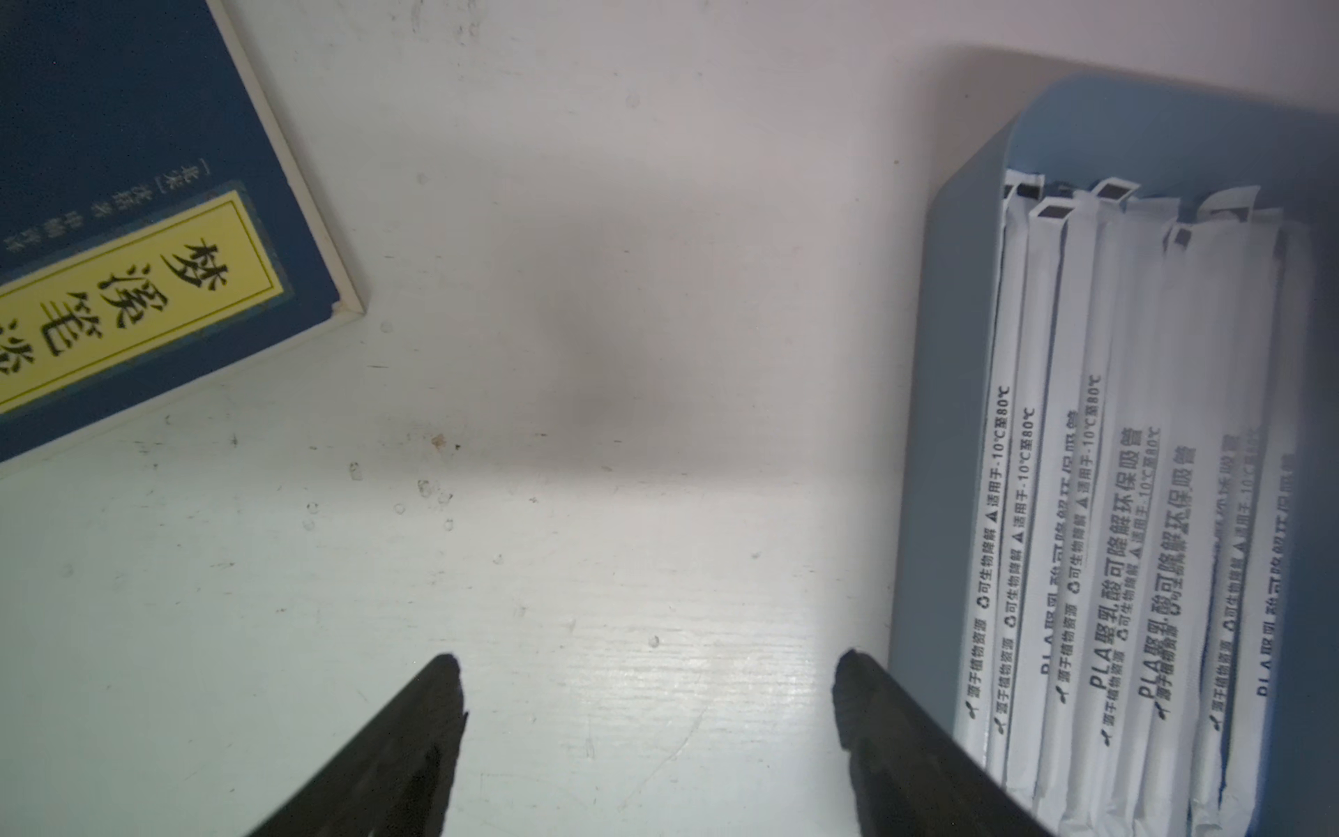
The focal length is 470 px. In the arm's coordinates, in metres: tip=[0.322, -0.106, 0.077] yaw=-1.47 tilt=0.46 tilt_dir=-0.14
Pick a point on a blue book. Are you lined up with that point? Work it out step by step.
Blue book: at (169, 259)
Spot straight below the gripper: (640, 562)
Gap right in the picture ≈ -0.137 m
Gap up in the picture ≈ 0.091 m
Picture right, in the arm's axes = (cos(yaw), sin(yaw)) = (cos(-1.47), sin(-1.47)) = (0.101, -0.995)
Picture up, in the arm's axes = (-sin(yaw), cos(yaw)) = (0.995, 0.101)
Move = gap right · picture right + gap up · picture up = -0.137 · (0.101, -0.995) + 0.091 · (0.995, 0.101) = (0.077, 0.146) m
Target = tip + move = (0.322, -0.106) + (0.077, 0.146) = (0.399, 0.040) m
Length of the move = √(0.077² + 0.146²) = 0.165 m
Lined up (within 0.02 m)? 0.165 ≥ 0.02, so no
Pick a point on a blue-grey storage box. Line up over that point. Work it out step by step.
Blue-grey storage box: at (1188, 144)
Spot straight below the gripper: (640, 562)
Gap right in the picture ≈ 0.178 m
Gap up in the picture ≈ 0.132 m
Picture right, in the arm's axes = (cos(yaw), sin(yaw)) = (cos(-1.47), sin(-1.47)) = (0.101, -0.995)
Picture up, in the arm's axes = (-sin(yaw), cos(yaw)) = (0.995, 0.101)
Move = gap right · picture right + gap up · picture up = 0.178 · (0.101, -0.995) + 0.132 · (0.995, 0.101) = (0.149, -0.164) m
Target = tip + move = (0.322, -0.106) + (0.149, -0.164) = (0.471, -0.270) m
Length of the move = √(0.149² + (-0.164)²) = 0.222 m
Lined up to begin with (within 0.02 m)? 0.222 ≥ 0.02, so no
